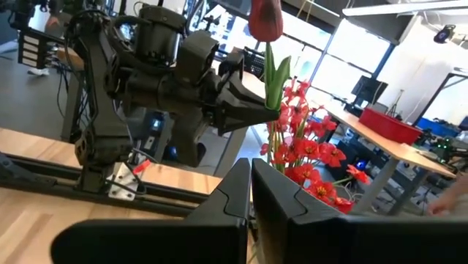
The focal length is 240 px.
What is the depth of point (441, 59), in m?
4.109
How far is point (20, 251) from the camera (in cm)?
34.6
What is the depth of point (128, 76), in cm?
33.8
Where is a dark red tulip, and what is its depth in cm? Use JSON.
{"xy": [265, 17], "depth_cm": 20.3}
